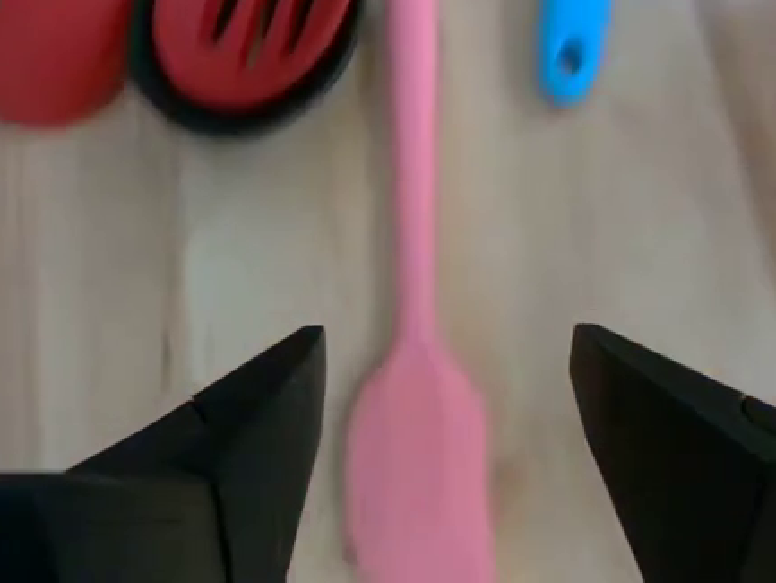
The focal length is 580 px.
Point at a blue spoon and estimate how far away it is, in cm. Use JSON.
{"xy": [570, 18], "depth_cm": 18.1}
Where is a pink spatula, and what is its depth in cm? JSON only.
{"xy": [414, 313], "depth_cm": 16.8}
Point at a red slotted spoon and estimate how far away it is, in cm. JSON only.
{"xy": [248, 9], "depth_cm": 18.3}
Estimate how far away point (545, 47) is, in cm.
18.2
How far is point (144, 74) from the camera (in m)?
0.185
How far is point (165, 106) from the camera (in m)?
0.184
